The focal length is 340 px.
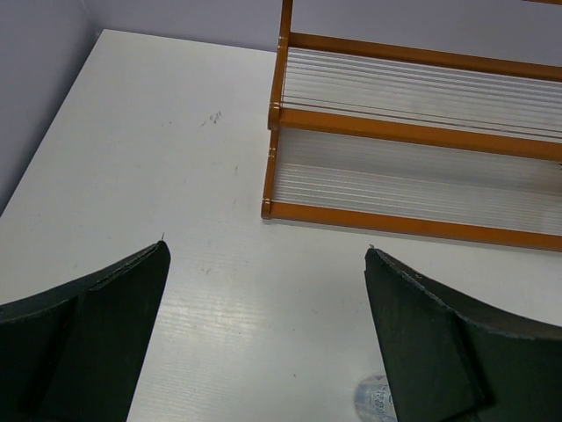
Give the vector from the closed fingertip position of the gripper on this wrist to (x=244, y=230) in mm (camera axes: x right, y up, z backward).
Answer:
(-42, -6, -322)

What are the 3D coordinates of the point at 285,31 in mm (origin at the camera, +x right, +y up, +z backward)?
(7, 200, -375)

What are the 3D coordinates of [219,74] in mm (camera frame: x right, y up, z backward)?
(-105, 243, -599)

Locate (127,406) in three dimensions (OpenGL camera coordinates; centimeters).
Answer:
(-5.1, -6.5, -11.4)

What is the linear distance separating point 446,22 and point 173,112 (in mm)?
466

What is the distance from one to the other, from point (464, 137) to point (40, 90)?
596 mm

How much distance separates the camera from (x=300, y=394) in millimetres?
387

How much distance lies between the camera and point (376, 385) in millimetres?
395

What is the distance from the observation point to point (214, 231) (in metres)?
0.468

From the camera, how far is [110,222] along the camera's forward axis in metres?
0.464

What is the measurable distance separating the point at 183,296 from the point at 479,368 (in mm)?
403

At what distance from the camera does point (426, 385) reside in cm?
8.6

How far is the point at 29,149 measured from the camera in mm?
505

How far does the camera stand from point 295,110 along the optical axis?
14.21 inches

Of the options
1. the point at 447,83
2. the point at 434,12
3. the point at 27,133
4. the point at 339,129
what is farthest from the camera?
the point at 434,12

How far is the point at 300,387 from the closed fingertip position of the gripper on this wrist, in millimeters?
302

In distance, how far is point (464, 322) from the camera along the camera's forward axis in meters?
0.072

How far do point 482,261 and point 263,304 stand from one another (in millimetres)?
308

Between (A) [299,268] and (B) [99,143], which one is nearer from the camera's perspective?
(A) [299,268]

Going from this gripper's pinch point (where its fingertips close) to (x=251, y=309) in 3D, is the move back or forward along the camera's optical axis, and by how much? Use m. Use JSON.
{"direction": "forward", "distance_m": 0.276}

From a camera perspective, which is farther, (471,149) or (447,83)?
(447,83)

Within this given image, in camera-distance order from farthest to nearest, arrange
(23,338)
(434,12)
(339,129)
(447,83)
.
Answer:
(434,12)
(447,83)
(339,129)
(23,338)

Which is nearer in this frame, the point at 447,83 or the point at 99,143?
the point at 447,83

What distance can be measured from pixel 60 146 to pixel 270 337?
1.370 feet

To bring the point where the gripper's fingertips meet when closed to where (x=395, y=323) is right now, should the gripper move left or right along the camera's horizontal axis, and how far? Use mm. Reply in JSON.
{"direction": "right", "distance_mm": 43}

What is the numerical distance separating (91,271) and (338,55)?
41.0 centimetres

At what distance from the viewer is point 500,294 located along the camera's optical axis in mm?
453
